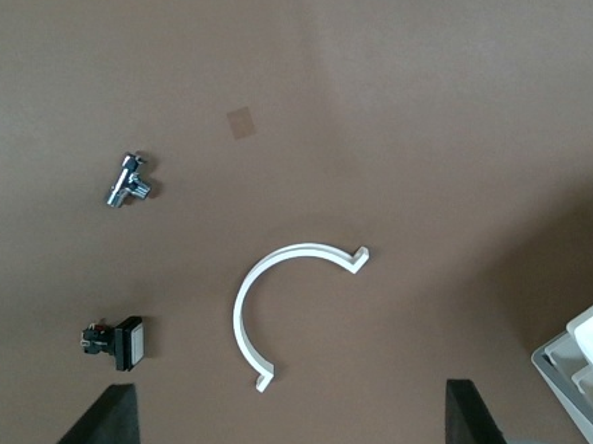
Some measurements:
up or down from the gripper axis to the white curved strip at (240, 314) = down
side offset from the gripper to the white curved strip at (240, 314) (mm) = left: 86
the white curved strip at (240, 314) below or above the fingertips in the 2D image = above
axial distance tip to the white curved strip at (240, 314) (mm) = 402
